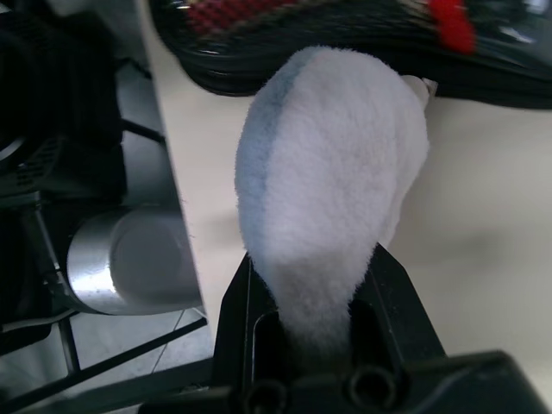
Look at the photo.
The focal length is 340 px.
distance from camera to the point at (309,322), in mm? 61 millimetres
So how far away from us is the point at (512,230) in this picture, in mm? 138 millimetres
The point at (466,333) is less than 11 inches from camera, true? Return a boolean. true
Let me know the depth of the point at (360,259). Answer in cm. 6.3 centimetres
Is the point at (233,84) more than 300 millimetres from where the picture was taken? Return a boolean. false
